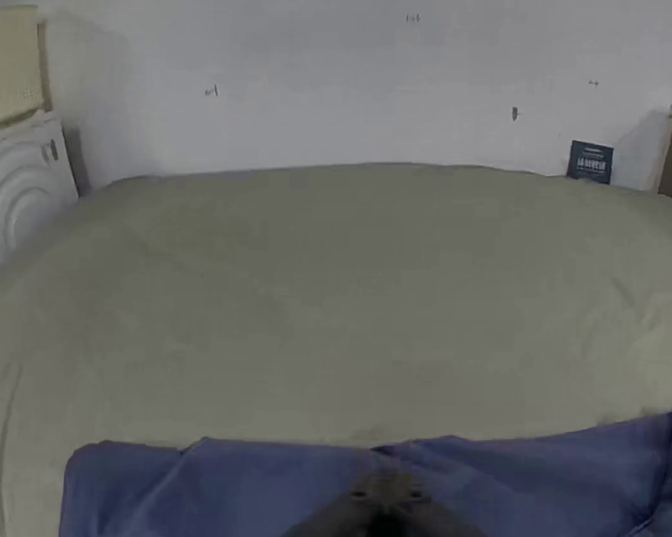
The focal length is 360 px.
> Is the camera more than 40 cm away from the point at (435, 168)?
Yes.
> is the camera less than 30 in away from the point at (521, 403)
Yes.
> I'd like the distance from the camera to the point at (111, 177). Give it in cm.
128.8 cm.
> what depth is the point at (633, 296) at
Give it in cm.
39.9 cm.
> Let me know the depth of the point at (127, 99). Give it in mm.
1135 mm.
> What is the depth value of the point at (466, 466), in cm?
20.9 cm.
